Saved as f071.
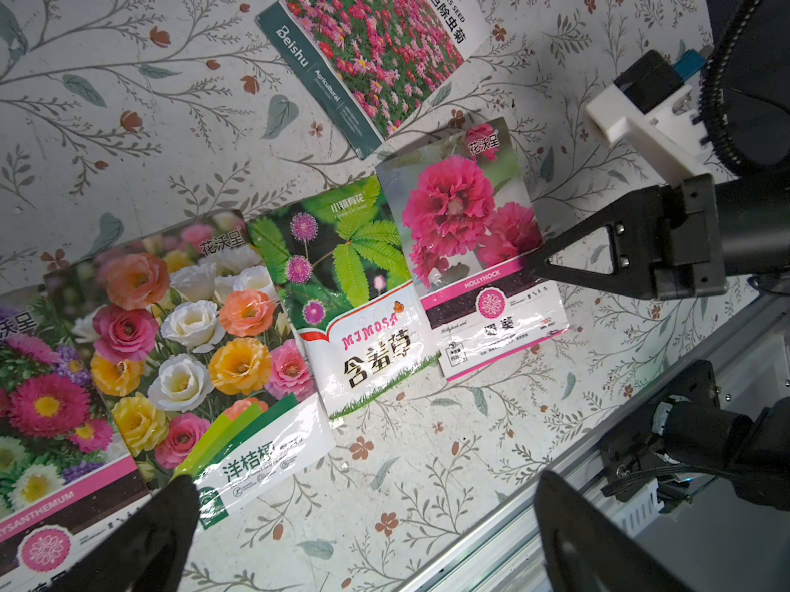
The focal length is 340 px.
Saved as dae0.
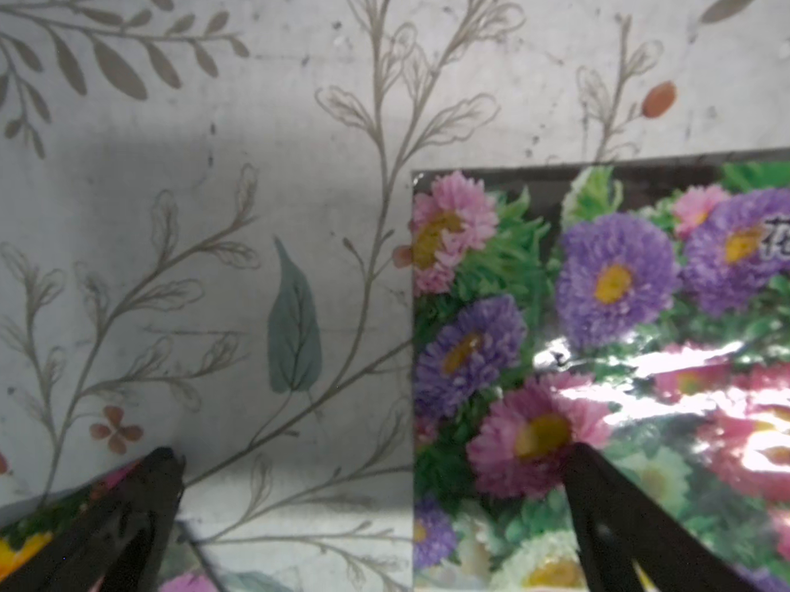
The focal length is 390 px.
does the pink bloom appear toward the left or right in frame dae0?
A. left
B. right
B
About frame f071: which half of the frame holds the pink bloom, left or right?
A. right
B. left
B
